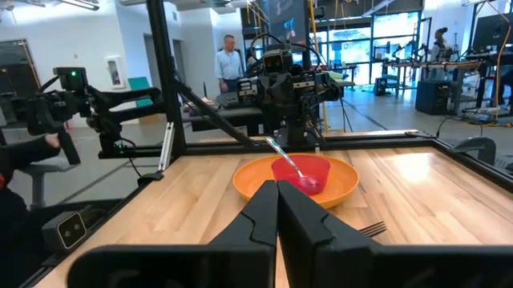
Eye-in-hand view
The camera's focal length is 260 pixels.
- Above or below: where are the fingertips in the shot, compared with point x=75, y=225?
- Above
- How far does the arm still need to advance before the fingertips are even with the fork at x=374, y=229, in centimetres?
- Approximately 22.5 cm
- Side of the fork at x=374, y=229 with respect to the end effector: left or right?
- Right
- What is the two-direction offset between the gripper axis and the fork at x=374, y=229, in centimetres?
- Right 16.9 cm; down 19.7 cm
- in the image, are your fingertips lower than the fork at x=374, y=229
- No
